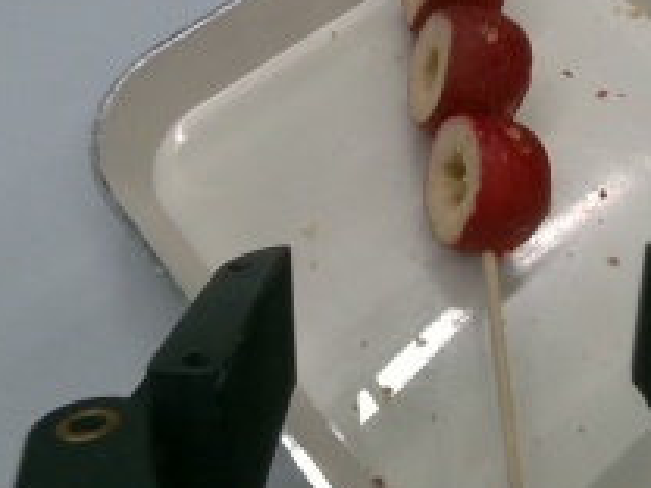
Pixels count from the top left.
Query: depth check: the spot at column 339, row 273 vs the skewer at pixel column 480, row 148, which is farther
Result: The spot at column 339, row 273, I'd say.
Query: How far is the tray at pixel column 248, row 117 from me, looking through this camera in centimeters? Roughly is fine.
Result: I'd say 18 cm.
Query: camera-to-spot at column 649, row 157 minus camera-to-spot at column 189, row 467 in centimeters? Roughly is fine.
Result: That's about 9 cm.
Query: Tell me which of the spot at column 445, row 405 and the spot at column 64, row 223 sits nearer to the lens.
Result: Closer: the spot at column 445, row 405
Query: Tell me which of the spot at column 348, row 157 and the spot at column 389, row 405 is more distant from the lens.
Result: The farther one is the spot at column 348, row 157.
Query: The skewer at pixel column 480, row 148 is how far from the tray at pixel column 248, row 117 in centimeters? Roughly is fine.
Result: They're about 7 cm apart.
